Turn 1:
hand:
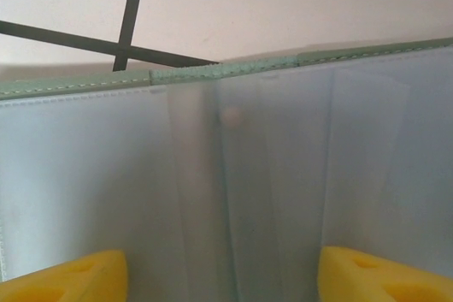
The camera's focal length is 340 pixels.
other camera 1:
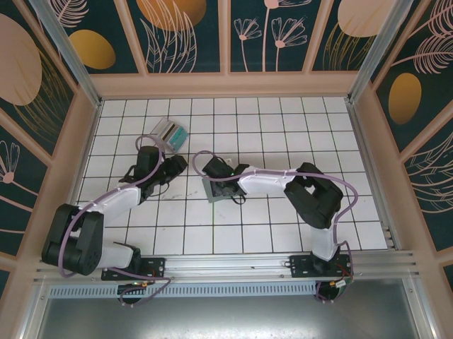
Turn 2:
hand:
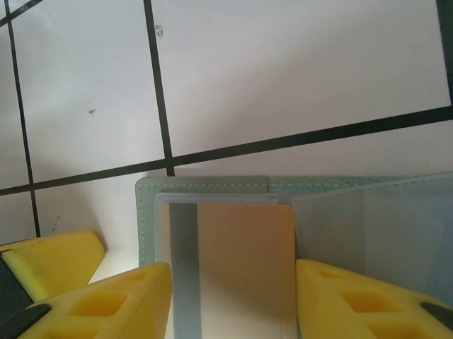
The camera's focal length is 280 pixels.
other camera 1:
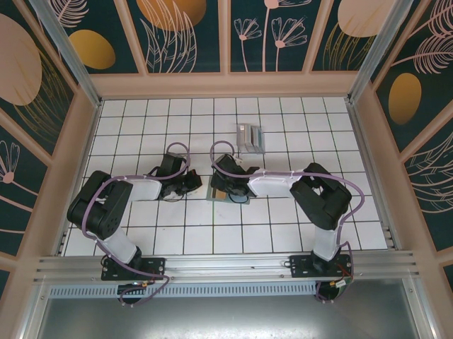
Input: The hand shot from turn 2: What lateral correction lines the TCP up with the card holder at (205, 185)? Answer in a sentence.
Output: To line the gripper up with the card holder at (205, 185), it needs to move 0.4 inches left.
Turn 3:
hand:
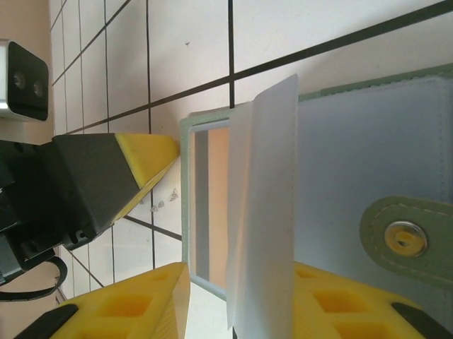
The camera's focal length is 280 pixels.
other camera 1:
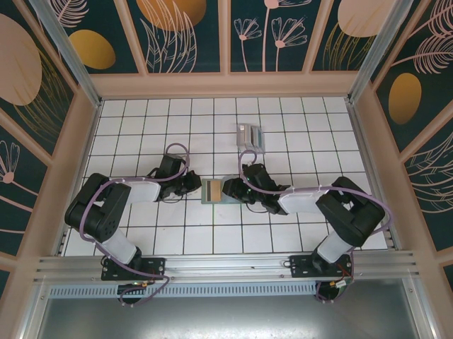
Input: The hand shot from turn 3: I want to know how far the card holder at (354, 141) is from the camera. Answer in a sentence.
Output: From where the picture was taken, the card holder at (354, 141) is about 3.9 inches away.
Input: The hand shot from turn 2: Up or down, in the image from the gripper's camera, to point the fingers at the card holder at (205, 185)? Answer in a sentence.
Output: In the camera picture, the vertical way to aim at the card holder at (205, 185) is up.
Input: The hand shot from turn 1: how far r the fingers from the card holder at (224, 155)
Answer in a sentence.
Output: Measured at the fingertips, my distance to the card holder at (224, 155) is 1.2 inches.
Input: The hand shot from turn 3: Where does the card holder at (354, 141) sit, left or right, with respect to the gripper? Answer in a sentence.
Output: To bring the tool in line with the card holder at (354, 141), nudge it right.
